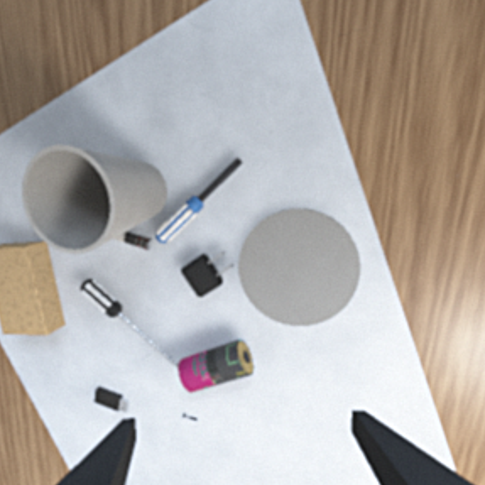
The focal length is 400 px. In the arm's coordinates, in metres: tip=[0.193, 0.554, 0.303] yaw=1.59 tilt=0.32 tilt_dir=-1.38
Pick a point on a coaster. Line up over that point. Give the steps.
Coaster: at (299, 267)
Going straight down, the gripper lands at: (304, 262)
Offset right in the picture ≈ -0.004 m
Offset up in the picture ≈ -0.005 m
Picture right, in the arm's axes = (cos(yaw), sin(yaw)) = (cos(1.59), sin(1.59)) = (-0.019, 1.000)
Picture up, in the arm's axes = (-sin(yaw), cos(yaw)) = (-1.000, -0.019)
Move = offset right × picture right + offset up × picture up = -0.004 × (-0.019, 1.000) + (-0.005) × (-1.000, -0.019) = (0.005, -0.004) m
New position = tip + move = (0.193, 0.554) + (0.005, -0.004) = (0.198, 0.550) m
Length of the move = √(0.005² + (-0.004)²) = 0.006 m
Lined up already (within 0.02 m)? 0.006 < 0.02, so yes
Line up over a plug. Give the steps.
Plug: at (203, 274)
Going straight down, the gripper lands at: (304, 262)
Offset right in the picture ≈ -0.082 m
Offset up in the picture ≈ -0.011 m
Picture right, in the arm's axes = (cos(yaw), sin(yaw)) = (cos(1.59), sin(1.59)) = (-0.019, 1.000)
Picture up, in the arm's axes = (-sin(yaw), cos(yaw)) = (-1.000, -0.019)
Move = offset right × picture right + offset up × picture up = -0.082 × (-0.019, 1.000) + (-0.011) × (-1.000, -0.019) = (0.013, -0.082) m
New position = tip + move = (0.193, 0.554) + (0.013, -0.082) = (0.206, 0.472) m
Length of the move = √(0.013² + (-0.082)²) = 0.083 m
Lined up already (within 0.02 m)? 0.083 ≥ 0.02, so no
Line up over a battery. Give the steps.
Battery: at (215, 365)
Going straight down, the gripper lands at: (304, 262)
Offset right in the picture ≈ -0.069 m
Offset up in the picture ≈ -0.088 m
Picture right, in the arm's axes = (cos(yaw), sin(yaw)) = (cos(1.59), sin(1.59)) = (-0.019, 1.000)
Picture up, in the arm's axes = (-sin(yaw), cos(yaw)) = (-1.000, -0.019)
Move = offset right × picture right + offset up × picture up = -0.069 × (-0.019, 1.000) + (-0.088) × (-1.000, -0.019) = (0.089, -0.067) m
New position = tip + move = (0.193, 0.554) + (0.089, -0.067) = (0.282, 0.487) m
Length of the move = √(0.089² + (-0.067)²) = 0.111 m
Lined up already (within 0.02 m)? 0.111 ≥ 0.02, so no
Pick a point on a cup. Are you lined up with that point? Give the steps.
Cup: at (83, 200)
Going straight down, the gripper lands at: (304, 262)
Offset right in the picture ≈ -0.167 m
Offset up in the picture ≈ 0.051 m
Picture right, in the arm's axes = (cos(yaw), sin(yaw)) = (cos(1.59), sin(1.59)) = (-0.019, 1.000)
Picture up, in the arm's axes = (-sin(yaw), cos(yaw)) = (-1.000, -0.019)
Move = offset right × picture right + offset up × picture up = -0.167 × (-0.019, 1.000) + 0.051 × (-1.000, -0.019) = (-0.048, -0.168) m
New position = tip + move = (0.193, 0.554) + (-0.048, -0.168) = (0.145, 0.386) m
Length of the move = √((-0.048)² + (-0.168)²) = 0.175 m
Lined up (within 0.02 m)? 0.175 ≥ 0.02, so no
